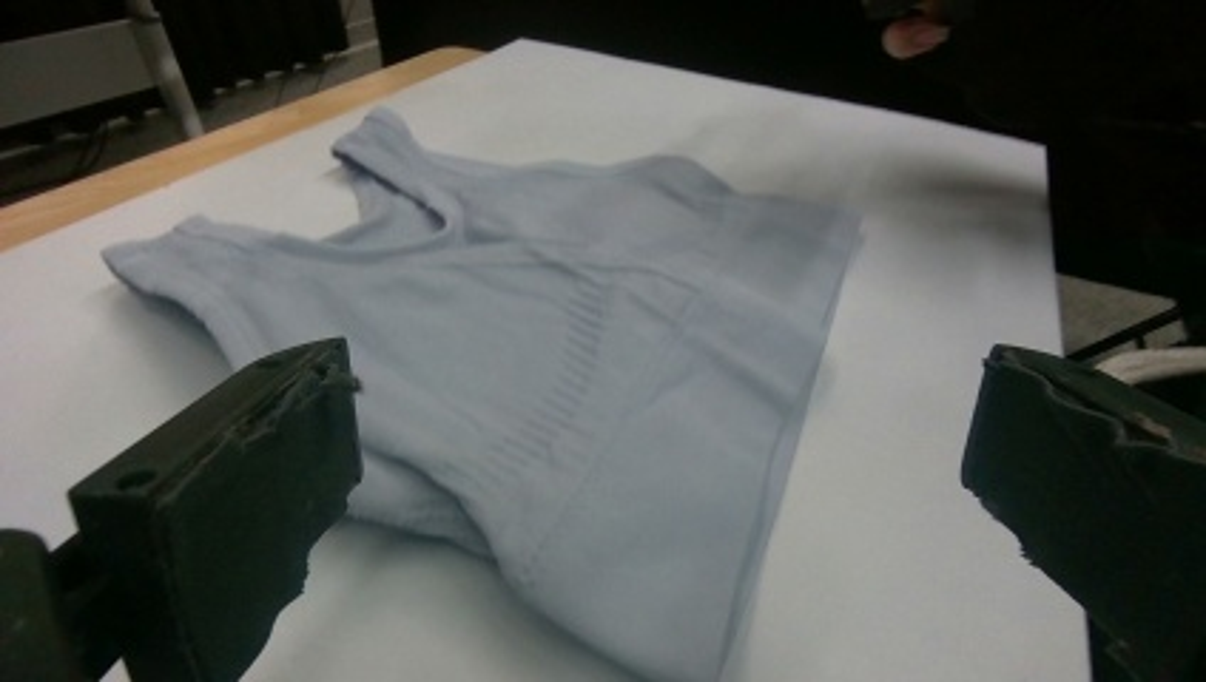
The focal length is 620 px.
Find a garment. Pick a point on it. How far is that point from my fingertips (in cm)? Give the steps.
Where the fingertips would meet: at (655, 382), depth ≈ 11.4 cm
Garment: at (578, 308), depth ≈ 26.1 cm
Ahead = object depth - fingertip depth = 26.1 - 11.4 = 14.7 cm
Right of the fingertips ≈ -2.0 cm
Down from the fingertips ≈ -2.2 cm
Total distance = √(ahead² + right² + down²) = √(14.7² + (-2.0)² + (-2.2)²) = 15.0 cm
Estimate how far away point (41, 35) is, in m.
1.228
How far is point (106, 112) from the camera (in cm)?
166.3
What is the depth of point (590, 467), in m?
0.207
